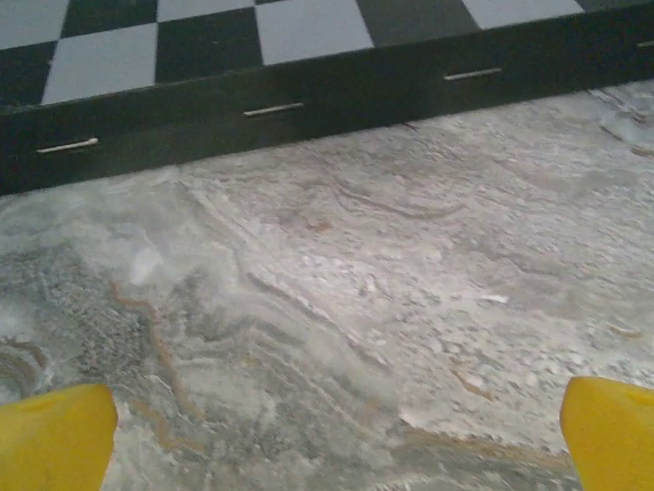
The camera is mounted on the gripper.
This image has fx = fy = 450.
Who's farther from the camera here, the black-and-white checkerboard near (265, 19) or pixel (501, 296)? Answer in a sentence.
Of the black-and-white checkerboard near (265, 19) and pixel (501, 296), the more remote from the camera is the black-and-white checkerboard near (265, 19).

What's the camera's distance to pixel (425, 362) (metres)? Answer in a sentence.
From the lens, pixel (425, 362) is about 0.140 metres away.

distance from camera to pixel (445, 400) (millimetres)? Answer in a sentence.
From the viewpoint of this photo, pixel (445, 400) is 133 millimetres away.

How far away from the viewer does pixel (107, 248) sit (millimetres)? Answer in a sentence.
Pixel (107, 248) has a depth from the camera of 172 millimetres.

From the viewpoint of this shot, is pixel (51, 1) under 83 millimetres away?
nope

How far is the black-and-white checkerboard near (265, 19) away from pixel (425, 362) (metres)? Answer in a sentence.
Taking depth into account, the black-and-white checkerboard near (265, 19) and pixel (425, 362) are 0.141 metres apart.

